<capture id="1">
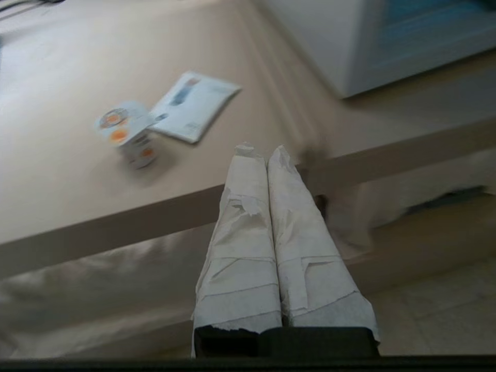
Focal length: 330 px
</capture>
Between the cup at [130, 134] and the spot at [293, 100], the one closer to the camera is the cup at [130, 134].
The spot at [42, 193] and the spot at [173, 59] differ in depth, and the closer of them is the spot at [42, 193].
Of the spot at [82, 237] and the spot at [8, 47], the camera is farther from the spot at [8, 47].
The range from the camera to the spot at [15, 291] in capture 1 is 0.720 m.
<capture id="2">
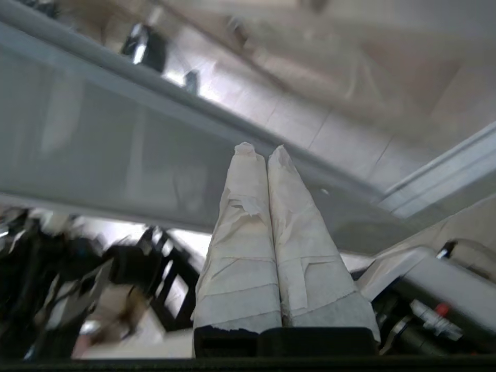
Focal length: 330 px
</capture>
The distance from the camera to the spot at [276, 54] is 1.272 m.
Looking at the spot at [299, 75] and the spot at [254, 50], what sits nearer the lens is the spot at [299, 75].
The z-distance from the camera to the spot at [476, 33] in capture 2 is 0.348 m.
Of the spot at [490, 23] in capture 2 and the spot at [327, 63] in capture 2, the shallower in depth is the spot at [490, 23] in capture 2.
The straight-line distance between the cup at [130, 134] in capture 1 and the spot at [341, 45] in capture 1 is 0.271 m.
